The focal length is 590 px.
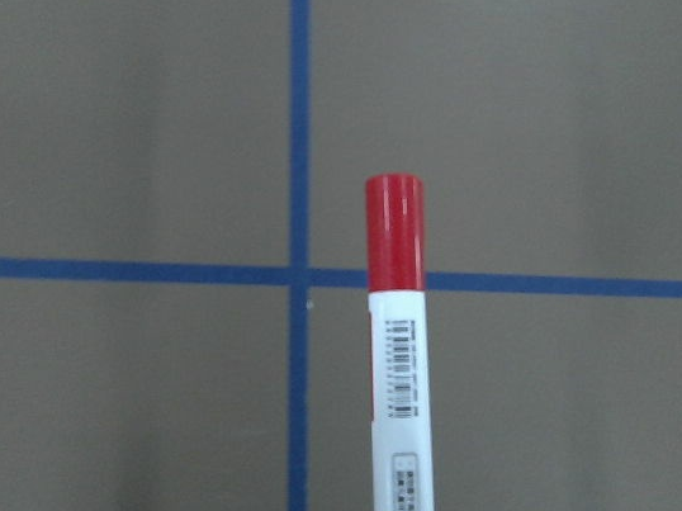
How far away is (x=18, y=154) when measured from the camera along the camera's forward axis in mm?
295

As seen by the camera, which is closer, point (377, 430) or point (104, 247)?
point (377, 430)

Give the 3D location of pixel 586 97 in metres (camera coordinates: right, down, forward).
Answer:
(0.139, -0.090, 0.330)

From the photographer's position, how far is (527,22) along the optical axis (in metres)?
0.327

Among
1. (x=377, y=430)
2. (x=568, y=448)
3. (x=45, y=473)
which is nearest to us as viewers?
(x=377, y=430)

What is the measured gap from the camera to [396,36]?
12.53 inches

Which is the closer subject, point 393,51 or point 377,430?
point 377,430

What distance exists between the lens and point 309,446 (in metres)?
0.310

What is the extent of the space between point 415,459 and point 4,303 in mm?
241

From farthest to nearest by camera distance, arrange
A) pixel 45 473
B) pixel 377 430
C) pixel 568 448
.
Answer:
pixel 568 448, pixel 45 473, pixel 377 430

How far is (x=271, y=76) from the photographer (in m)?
0.310

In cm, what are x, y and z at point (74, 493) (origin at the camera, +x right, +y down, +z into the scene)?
(-13.4, 11.9, 29.6)

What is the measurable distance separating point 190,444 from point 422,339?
0.657ft

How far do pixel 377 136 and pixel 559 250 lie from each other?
121 millimetres

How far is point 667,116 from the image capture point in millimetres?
336

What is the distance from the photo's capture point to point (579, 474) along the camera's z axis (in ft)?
1.073

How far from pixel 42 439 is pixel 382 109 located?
9.49 inches

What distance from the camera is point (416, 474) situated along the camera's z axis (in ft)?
0.452

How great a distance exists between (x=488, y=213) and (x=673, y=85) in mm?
136

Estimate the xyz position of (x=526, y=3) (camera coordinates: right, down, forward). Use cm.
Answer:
(10.3, -14.0, 32.7)

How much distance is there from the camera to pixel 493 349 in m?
0.322

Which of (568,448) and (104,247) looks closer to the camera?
(104,247)

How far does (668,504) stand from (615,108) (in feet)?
0.762
